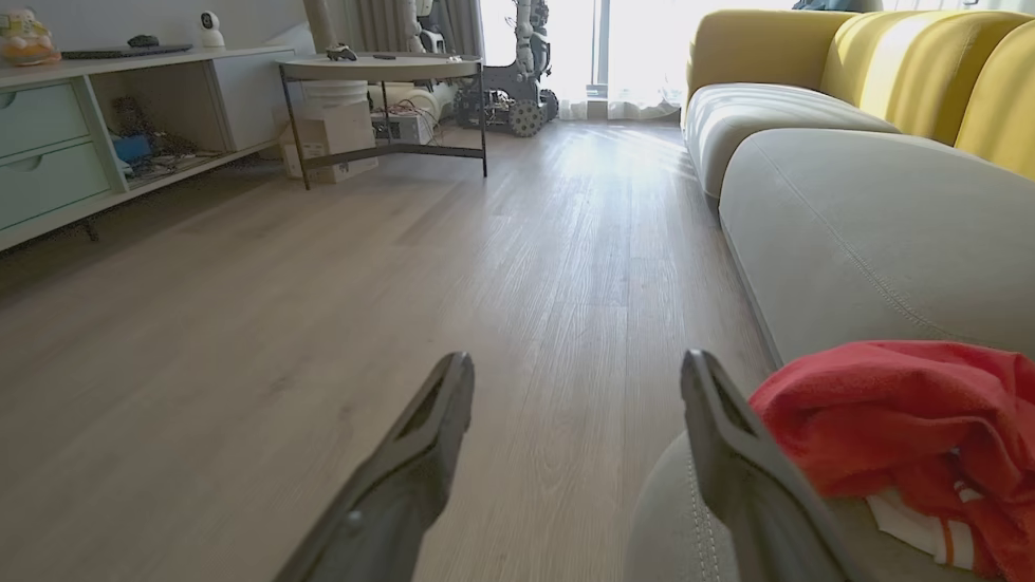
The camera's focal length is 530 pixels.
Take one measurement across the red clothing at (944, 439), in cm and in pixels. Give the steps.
Real size ≈ 9.5 cm
Endpoints: (910, 505), (992, 349)
Size in the image = √((992 − 910)² + (505 − 349)²) = 176 px
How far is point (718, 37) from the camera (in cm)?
260.4
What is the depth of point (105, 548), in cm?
68.9
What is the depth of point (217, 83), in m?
1.857
